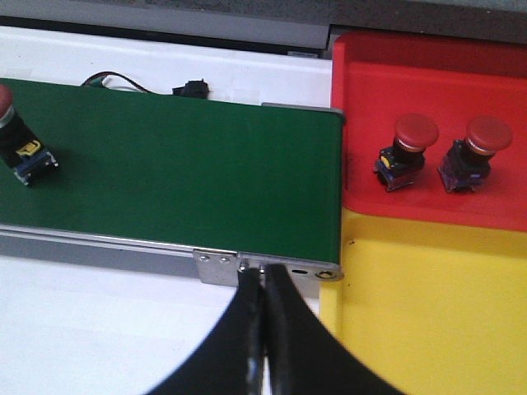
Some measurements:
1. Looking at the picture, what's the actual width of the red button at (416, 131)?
I'd estimate 3.5 centimeters.
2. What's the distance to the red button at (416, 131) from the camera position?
35.1 centimeters, roughly.
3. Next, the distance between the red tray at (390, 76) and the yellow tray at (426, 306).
Approximately 28.3 centimeters.
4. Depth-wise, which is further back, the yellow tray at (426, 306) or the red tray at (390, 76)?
The more distant is the red tray.
